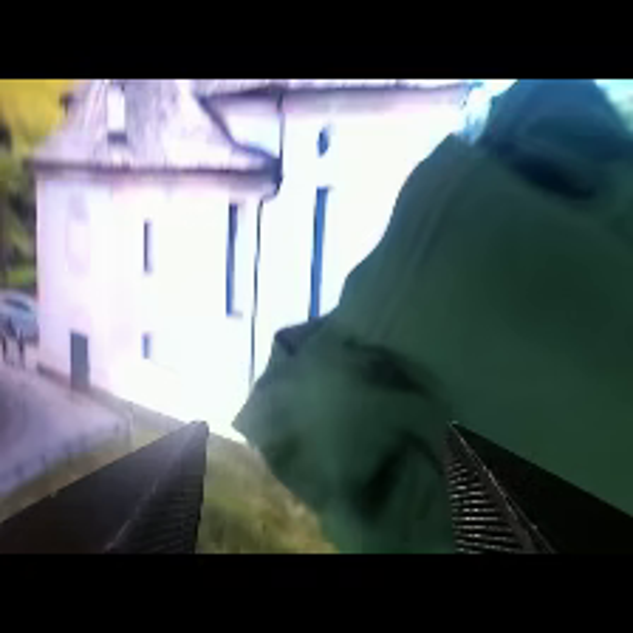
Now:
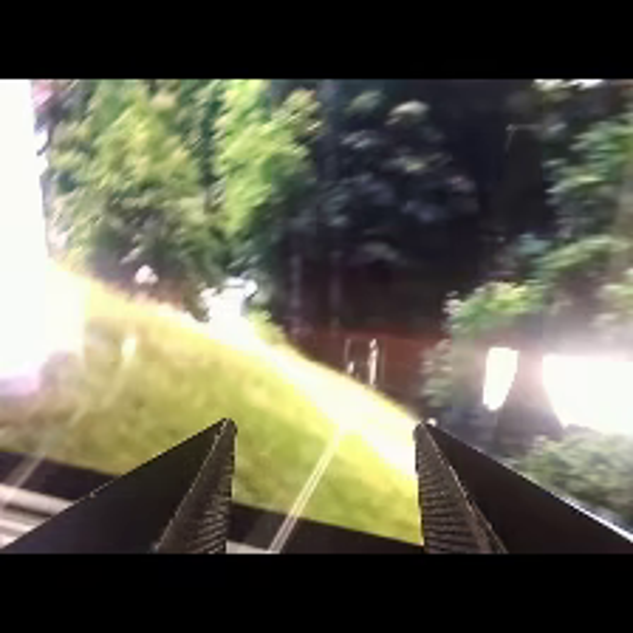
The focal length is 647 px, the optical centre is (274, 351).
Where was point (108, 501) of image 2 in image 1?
on the gripper
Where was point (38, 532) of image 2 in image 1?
on the gripper
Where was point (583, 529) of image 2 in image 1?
on the gripper
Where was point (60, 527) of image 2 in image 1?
on the gripper
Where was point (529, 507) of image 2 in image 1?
on the gripper
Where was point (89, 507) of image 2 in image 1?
on the gripper
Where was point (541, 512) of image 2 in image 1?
on the gripper
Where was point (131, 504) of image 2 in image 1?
on the gripper
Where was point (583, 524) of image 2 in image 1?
on the gripper
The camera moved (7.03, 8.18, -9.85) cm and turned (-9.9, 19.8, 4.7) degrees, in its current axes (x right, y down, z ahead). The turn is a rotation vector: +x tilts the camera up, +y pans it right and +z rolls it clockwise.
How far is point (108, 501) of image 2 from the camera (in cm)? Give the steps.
Match in image 1: it moves with the camera, so can't triangulate
Depth by eye ~ 12.0 cm
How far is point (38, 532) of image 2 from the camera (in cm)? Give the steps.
Match in image 1: it moves with the camera, so can't triangulate
Depth by eye ~ 10.8 cm
